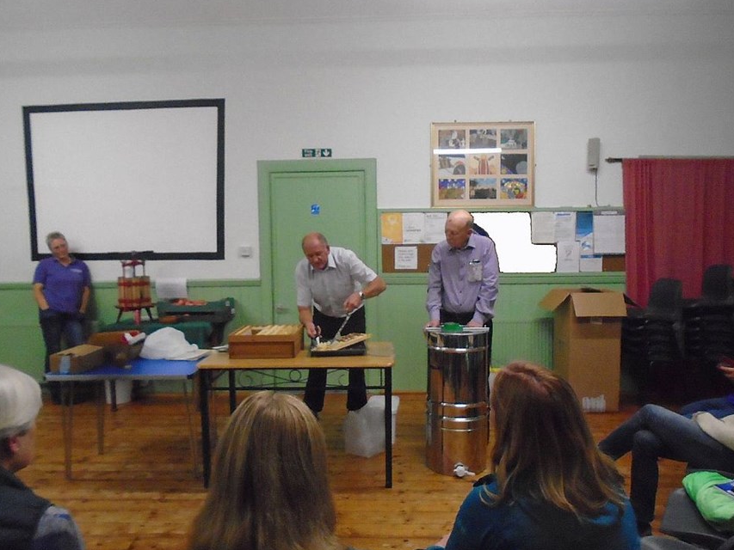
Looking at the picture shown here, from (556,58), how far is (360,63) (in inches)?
71.7

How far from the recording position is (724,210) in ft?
15.9

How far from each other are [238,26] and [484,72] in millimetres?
2362

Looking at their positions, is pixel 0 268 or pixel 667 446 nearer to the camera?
pixel 667 446

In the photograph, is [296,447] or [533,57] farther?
[533,57]

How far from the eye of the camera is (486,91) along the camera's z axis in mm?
4922

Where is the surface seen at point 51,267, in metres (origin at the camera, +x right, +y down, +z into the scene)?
(-2.99, -0.07, 4.96)

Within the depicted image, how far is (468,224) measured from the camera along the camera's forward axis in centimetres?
373

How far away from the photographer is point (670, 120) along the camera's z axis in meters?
4.90

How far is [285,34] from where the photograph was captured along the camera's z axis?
16.3 ft

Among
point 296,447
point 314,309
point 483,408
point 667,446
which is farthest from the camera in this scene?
point 314,309

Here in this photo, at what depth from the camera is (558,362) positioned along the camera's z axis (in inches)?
189

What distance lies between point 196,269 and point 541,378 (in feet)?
14.4

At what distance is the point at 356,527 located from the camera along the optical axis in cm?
270

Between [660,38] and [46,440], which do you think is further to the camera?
[660,38]

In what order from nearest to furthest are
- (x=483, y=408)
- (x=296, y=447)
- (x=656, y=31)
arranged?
(x=296, y=447), (x=483, y=408), (x=656, y=31)

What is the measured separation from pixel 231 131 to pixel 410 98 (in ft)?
5.70

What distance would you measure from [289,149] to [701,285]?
159 inches

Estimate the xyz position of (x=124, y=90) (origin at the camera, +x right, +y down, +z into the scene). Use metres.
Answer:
(-2.35, -1.79, 5.09)

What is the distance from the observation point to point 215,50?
5.00 metres

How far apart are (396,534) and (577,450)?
68.0 inches

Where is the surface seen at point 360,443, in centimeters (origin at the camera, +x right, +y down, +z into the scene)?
(-5, 116, 358)

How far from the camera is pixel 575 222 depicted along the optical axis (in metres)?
4.93
